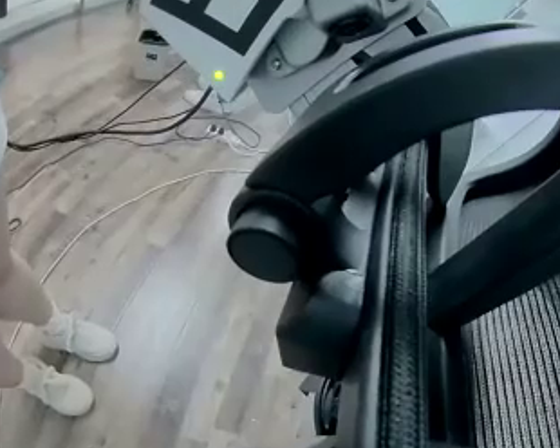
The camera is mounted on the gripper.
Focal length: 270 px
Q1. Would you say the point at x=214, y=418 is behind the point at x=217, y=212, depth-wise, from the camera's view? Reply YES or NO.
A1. NO

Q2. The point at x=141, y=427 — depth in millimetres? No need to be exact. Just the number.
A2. 647

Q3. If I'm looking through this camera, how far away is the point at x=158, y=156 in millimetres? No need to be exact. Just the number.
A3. 1295

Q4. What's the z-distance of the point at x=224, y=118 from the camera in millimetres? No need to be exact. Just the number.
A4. 1645

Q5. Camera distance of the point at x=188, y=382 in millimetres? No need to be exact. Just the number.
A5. 772

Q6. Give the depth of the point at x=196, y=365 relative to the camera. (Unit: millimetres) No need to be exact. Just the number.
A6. 813

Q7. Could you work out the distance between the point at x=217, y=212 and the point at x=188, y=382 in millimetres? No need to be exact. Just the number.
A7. 684

